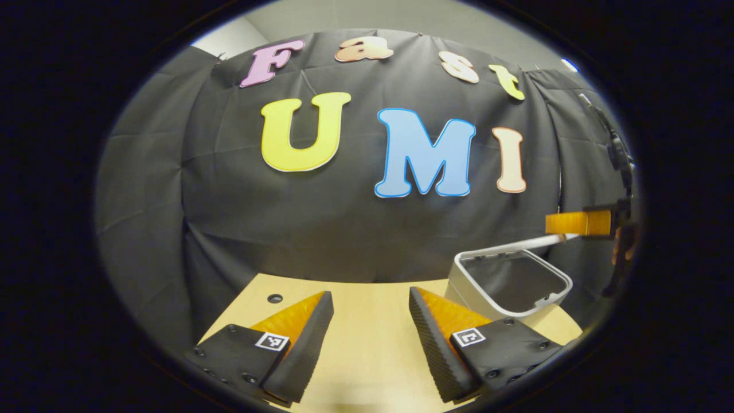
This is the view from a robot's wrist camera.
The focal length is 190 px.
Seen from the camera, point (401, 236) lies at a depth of 64.5 cm.
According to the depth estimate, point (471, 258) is 33.8 cm from the camera.
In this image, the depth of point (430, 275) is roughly 68.8 cm.
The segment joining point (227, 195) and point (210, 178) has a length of 14.3 cm.
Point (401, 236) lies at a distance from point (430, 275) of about 24.7 cm.
